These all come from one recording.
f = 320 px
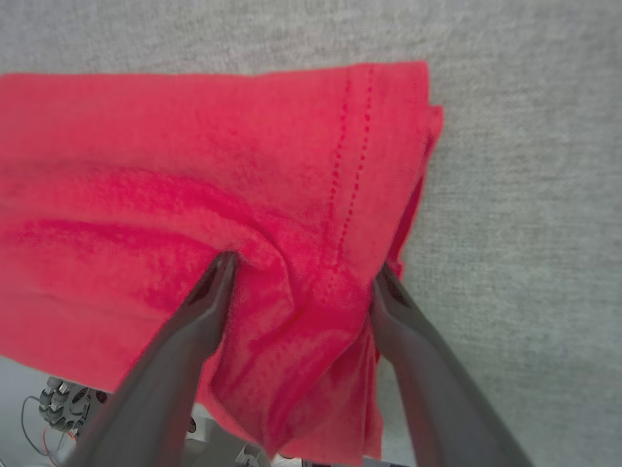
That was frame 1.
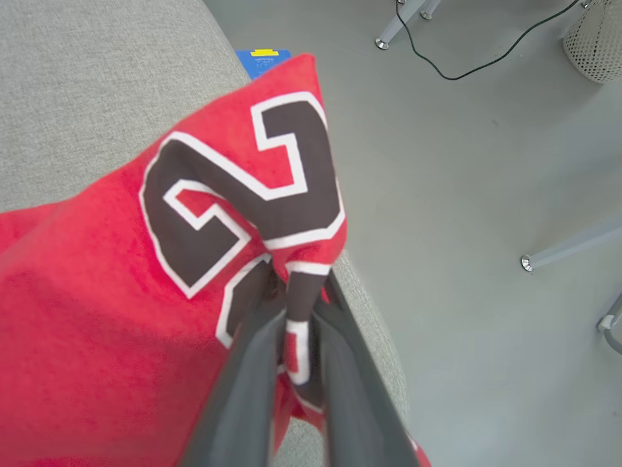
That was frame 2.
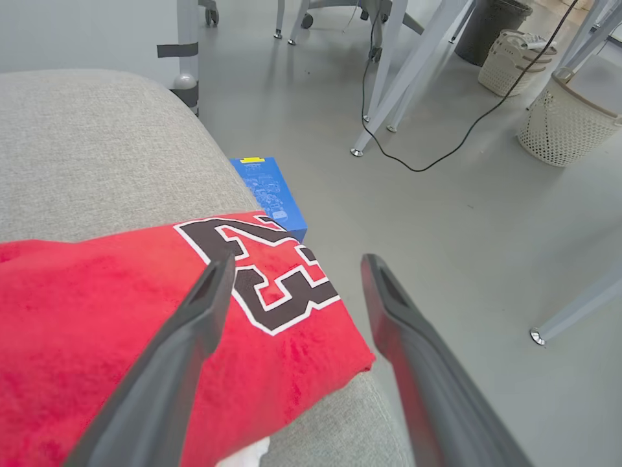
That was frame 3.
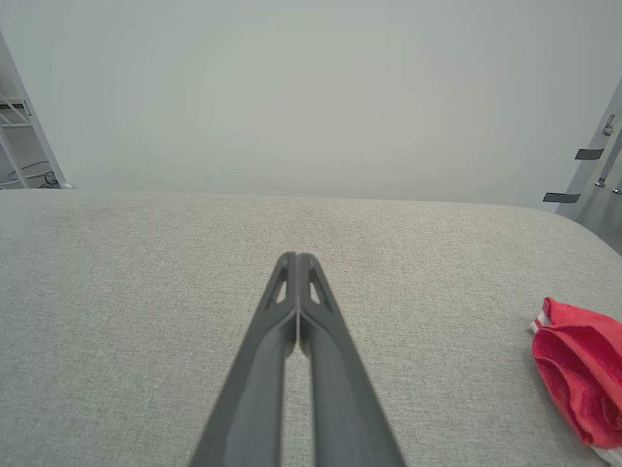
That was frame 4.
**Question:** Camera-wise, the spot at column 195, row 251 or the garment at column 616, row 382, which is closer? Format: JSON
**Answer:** {"result": "garment at column 616, row 382"}

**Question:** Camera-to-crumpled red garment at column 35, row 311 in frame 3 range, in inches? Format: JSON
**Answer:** {"result_in": 5.1}

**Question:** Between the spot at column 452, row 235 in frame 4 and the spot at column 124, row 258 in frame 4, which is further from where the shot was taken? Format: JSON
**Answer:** {"result": "spot at column 452, row 235 in frame 4"}

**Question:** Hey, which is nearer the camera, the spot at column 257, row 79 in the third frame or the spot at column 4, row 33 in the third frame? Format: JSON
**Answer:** {"result": "spot at column 4, row 33 in the third frame"}

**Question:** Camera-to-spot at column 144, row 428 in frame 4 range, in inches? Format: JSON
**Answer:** {"result_in": 8.2}

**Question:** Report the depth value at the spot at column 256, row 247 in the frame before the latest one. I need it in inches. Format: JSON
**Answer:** {"result_in": 7.9}

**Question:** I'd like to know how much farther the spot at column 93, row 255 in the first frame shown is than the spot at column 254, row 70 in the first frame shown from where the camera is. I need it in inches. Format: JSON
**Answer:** {"result_in": 1.0}

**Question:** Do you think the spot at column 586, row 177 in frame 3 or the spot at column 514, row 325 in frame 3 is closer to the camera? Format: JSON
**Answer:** {"result": "spot at column 514, row 325 in frame 3"}

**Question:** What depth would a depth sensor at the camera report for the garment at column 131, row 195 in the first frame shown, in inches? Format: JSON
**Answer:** {"result_in": 3.9}

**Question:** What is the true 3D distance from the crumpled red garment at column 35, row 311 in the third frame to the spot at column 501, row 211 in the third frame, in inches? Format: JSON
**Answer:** {"result_in": 50.0}

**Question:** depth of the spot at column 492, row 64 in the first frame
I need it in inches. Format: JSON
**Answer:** {"result_in": 2.9}

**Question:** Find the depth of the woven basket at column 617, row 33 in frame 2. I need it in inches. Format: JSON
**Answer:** {"result_in": 43.0}

